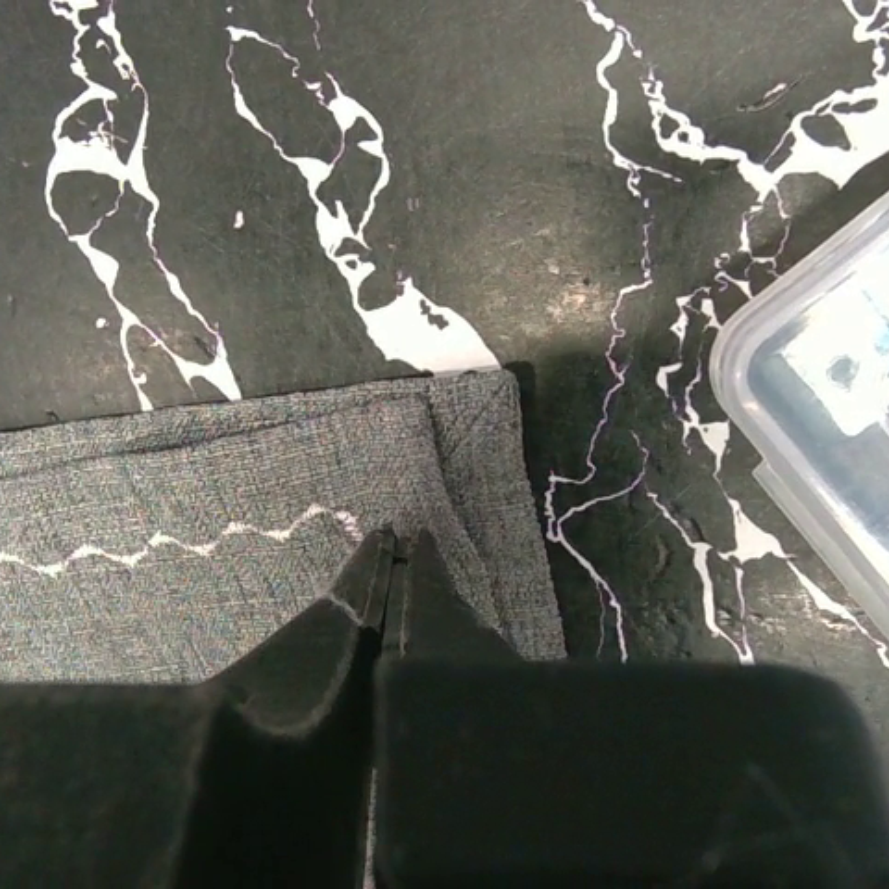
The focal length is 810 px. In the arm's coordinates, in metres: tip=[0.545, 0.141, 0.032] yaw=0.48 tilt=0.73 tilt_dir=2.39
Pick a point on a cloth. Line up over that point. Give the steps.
Cloth: at (93, 550)
Where the gripper would land: (413, 529)
Error right in the picture ≈ -0.075 m
Error up in the picture ≈ -0.010 m
Picture right, in the arm's axes = (cos(yaw), sin(yaw)) = (cos(0.48), sin(0.48)) = (0.887, 0.462)
Picture up, in the arm's axes = (-sin(yaw), cos(yaw)) = (-0.462, 0.887)
Move = error right × picture right + error up × picture up = -0.075 × (0.887, 0.462) + (-0.010) × (-0.462, 0.887) = (-0.062, -0.044) m
New position = tip + move = (0.545, 0.141) + (-0.062, -0.044) = (0.483, 0.097) m
Distance to move = √((-0.062)² + (-0.044)²) = 0.076 m
Lined up before moving (within 0.02 m)? 0.076 ≥ 0.02, so no
